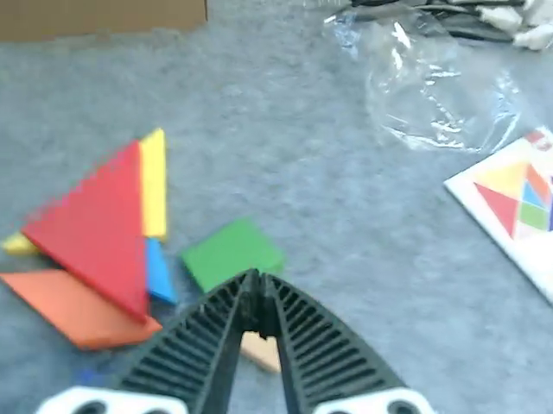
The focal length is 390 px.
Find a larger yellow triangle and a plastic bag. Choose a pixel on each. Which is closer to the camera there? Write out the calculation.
Larger yellow triangle: pixel (505, 180), depth ~ 23.3 cm
Plastic bag: pixel (441, 94), depth ~ 26.9 cm
Depths: 23.3 < 26.9
Closer to the camera: larger yellow triangle
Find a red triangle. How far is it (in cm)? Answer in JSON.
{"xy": [89, 230], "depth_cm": 16.8}
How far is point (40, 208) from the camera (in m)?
0.19
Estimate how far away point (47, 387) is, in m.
0.15
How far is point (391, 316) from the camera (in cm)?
18.1
